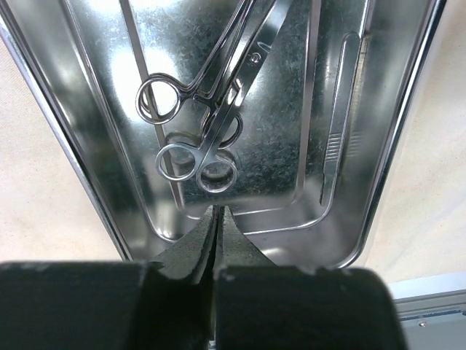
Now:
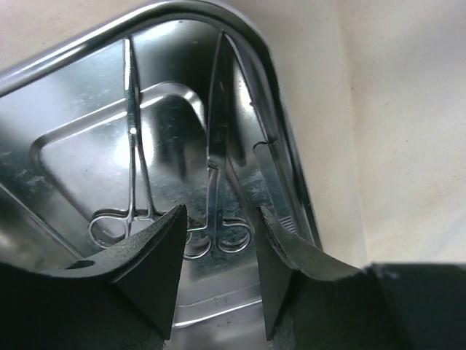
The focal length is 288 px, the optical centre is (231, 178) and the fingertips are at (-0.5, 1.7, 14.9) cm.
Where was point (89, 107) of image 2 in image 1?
out of view
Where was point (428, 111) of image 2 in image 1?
out of view
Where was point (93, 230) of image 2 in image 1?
[142, 94]
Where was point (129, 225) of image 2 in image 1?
[182, 101]
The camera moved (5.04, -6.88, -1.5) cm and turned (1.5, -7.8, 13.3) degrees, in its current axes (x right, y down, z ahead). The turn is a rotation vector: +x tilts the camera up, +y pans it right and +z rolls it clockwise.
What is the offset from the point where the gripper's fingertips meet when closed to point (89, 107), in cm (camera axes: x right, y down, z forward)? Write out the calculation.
In image 1: out of view, so can't triangulate
Depth by eye: about 13.6 cm
Right of the camera = (x - centre x) * depth / focal length = (89 - 231) * 13.6 / 288 = -6.7 cm
Down from the camera = (y - centre y) * depth / focal length = (107 - 178) * 13.6 / 288 = -3.4 cm
From the fingertips = (right, down, depth) - fingertips = (-6.7, -3.4, 13.6) - (-0.5, 1.7, 14.9) = (-6.2, -5.1, -1.3) cm
Between the fingers? no
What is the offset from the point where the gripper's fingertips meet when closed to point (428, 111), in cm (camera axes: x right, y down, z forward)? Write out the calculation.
In image 1: out of view, so can't triangulate
Depth by eye: about 15.8 cm
Right of the camera: about 11.0 cm
Down from the camera: about -3.7 cm
From the fingertips = (right, down, depth) - fingertips = (11.0, -3.7, 15.8) - (-0.5, 1.7, 14.9) = (11.5, -5.4, 0.9) cm
Between the fingers? no
